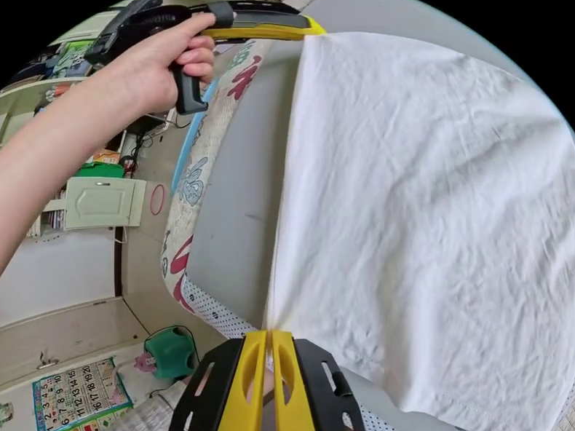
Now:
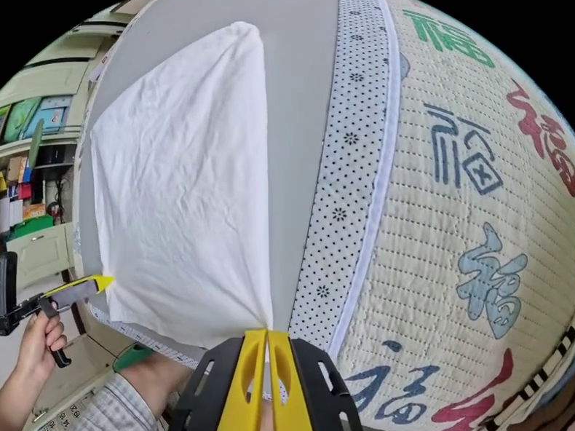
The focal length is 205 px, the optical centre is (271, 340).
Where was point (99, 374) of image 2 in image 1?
[123, 343]
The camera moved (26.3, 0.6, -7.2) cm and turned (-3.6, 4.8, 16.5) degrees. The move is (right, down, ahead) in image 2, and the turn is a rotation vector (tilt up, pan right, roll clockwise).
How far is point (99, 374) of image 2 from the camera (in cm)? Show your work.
Match in image 1: (123, 343)
Lens distortion: too large to triangulate
Depth ≈ 165.0 cm
